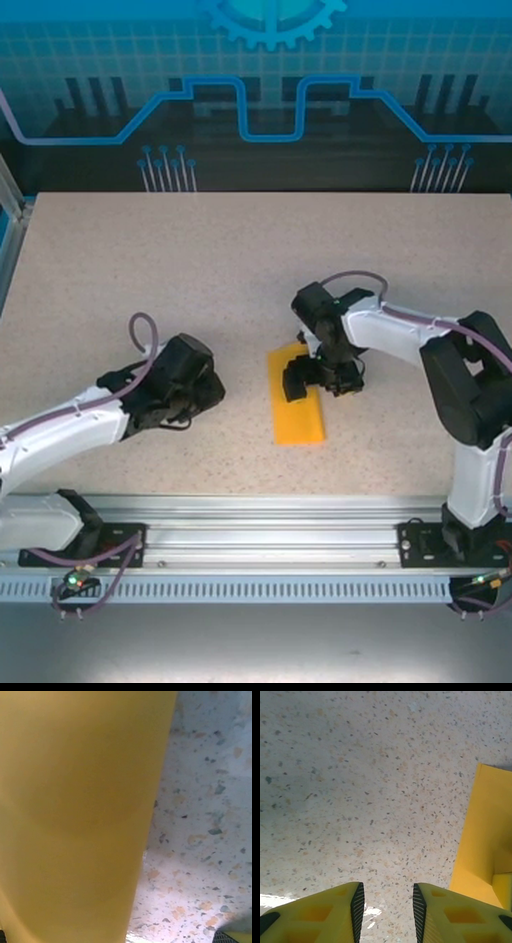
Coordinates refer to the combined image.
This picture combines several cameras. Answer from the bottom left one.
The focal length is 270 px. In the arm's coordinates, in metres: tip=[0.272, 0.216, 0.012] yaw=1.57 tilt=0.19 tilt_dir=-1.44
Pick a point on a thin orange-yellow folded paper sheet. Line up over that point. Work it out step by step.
Thin orange-yellow folded paper sheet: pixel (31, 814)
Spot straight below the gripper: (111, 937)
Error right in the image ≈ -0.022 m
Error up in the image ≈ 0.047 m
Image right, in the arm's axes = (cos(yaw), sin(yaw)) = (cos(1.57), sin(1.57)) = (0.001, 1.000)
Image up, in the arm's axes = (-sin(yaw), cos(yaw)) = (-1.000, 0.001)
Move = error right × image right + error up × image up = -0.022 × (0.001, 1.000) + 0.047 × (-1.000, 0.001) = (-0.047, -0.022) m
New position = tip + move = (0.272, 0.216) + (-0.047, -0.022) = (0.225, 0.194) m
Length of the move = √((-0.047)² + (-0.022)²) = 0.052 m
Already lined up (within 0.02 m)? 0.052 ≥ 0.02, so no
